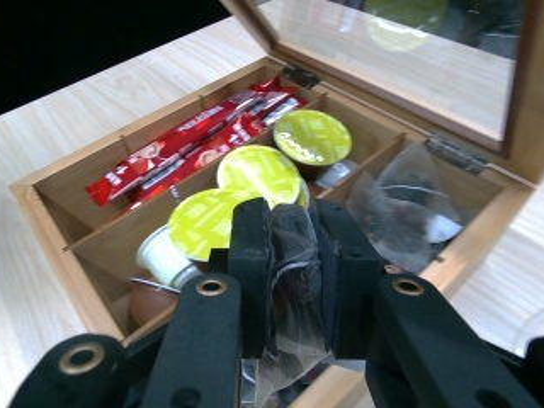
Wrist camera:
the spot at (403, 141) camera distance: 0.249m.
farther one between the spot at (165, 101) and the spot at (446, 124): The spot at (165, 101).
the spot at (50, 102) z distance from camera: 0.431m.
